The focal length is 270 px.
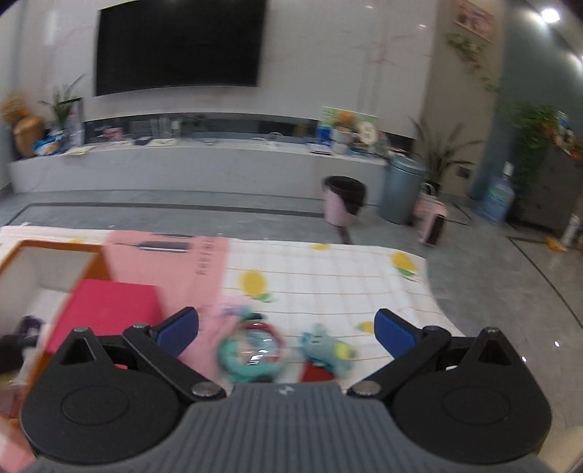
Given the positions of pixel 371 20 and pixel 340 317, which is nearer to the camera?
pixel 340 317

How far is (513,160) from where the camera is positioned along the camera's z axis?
178.2cm

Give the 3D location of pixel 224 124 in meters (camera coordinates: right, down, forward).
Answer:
(-0.427, -0.826, 1.710)

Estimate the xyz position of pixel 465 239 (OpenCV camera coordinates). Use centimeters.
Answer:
(123.7, -4.6, 161.3)

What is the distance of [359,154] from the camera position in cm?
171.8

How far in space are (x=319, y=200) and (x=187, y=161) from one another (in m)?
0.888

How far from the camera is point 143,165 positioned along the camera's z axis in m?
1.561

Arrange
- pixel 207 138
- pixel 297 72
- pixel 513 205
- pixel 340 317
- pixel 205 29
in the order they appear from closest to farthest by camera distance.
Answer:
pixel 340 317, pixel 205 29, pixel 297 72, pixel 207 138, pixel 513 205

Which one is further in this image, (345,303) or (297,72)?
(297,72)

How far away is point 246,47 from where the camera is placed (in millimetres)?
1327

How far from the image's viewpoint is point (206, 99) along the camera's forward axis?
1585 millimetres

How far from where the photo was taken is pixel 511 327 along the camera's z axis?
0.973 metres

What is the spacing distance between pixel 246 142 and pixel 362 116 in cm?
80.4

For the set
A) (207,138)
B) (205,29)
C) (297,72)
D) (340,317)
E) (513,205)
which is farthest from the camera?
(513,205)

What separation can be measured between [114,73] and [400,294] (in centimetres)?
204.5

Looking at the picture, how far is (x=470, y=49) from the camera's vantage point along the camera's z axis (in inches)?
52.99

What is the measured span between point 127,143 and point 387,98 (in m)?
1.844

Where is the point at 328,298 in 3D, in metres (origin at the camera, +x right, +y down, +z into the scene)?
(0.072, 0.092, 0.469)

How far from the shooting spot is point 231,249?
547mm

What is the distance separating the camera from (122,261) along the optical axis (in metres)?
0.474

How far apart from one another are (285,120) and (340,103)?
1.313 ft

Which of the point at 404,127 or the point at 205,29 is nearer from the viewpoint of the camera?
the point at 205,29

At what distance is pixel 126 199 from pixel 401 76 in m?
2.045
